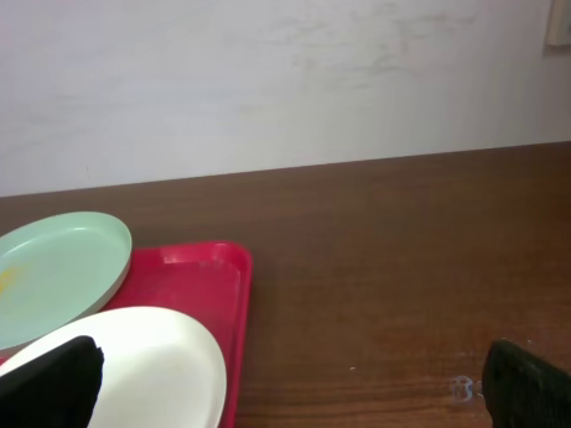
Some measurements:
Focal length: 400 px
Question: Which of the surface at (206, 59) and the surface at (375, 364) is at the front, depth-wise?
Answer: the surface at (375, 364)

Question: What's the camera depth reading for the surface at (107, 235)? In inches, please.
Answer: 18.0in

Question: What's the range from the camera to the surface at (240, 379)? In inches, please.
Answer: 11.6in

